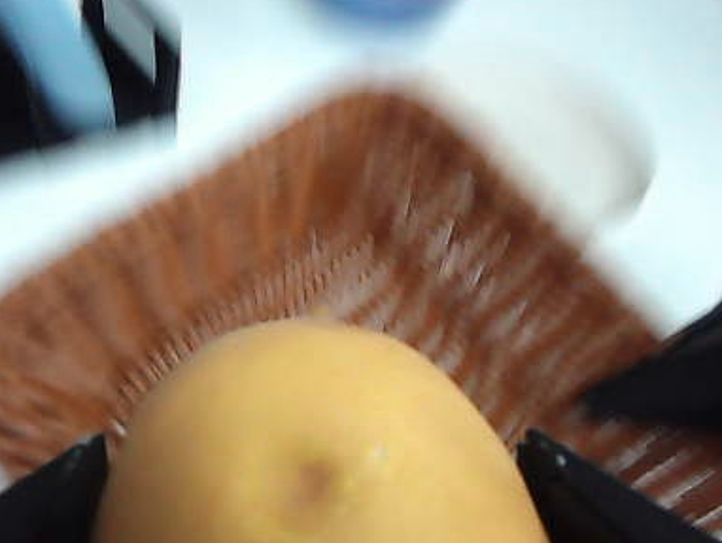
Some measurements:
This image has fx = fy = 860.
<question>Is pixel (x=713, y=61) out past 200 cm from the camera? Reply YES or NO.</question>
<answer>NO</answer>
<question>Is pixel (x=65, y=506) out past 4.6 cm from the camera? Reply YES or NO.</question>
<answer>YES</answer>
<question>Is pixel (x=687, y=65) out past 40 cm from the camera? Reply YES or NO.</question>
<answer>YES</answer>
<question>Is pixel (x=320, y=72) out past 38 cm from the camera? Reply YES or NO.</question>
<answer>YES</answer>
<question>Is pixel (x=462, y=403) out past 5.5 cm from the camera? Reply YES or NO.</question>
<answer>YES</answer>
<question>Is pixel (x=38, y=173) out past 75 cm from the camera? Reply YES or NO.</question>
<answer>NO</answer>
